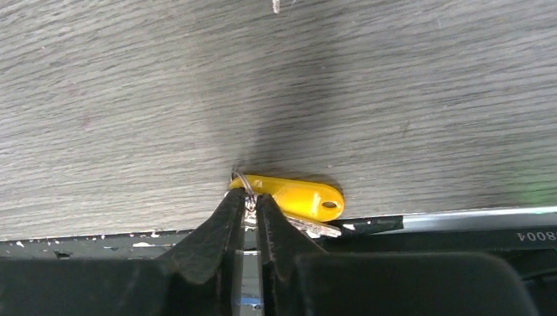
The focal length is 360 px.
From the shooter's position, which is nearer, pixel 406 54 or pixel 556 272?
pixel 406 54

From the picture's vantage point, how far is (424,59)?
0.112 m

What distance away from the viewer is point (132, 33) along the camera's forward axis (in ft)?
0.388

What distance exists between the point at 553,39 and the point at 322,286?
11.0cm

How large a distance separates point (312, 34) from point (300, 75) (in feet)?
0.046

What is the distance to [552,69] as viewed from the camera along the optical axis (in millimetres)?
109

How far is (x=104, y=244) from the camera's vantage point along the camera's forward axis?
201 millimetres

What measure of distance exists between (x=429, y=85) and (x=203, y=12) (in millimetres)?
74

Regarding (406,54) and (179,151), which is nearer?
(406,54)

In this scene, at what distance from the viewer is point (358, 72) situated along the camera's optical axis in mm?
117

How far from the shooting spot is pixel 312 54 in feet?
0.378

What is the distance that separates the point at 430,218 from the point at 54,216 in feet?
0.623

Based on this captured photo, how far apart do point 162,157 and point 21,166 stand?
0.259ft

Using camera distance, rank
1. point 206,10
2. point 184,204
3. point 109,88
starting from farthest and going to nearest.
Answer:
point 184,204 > point 109,88 > point 206,10

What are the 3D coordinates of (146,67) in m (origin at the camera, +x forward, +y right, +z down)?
(0.125, -0.047, -0.032)

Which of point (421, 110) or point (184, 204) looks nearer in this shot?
point (421, 110)

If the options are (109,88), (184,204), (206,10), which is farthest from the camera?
(184,204)

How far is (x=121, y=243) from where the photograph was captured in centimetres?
19.8

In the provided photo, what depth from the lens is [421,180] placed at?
0.141 meters

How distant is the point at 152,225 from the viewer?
0.184m

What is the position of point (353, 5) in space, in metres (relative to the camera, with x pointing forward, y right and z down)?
(0.104, 0.021, -0.044)

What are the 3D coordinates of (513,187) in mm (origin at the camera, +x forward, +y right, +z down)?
(137, 86, 11)

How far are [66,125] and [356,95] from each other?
0.119 m
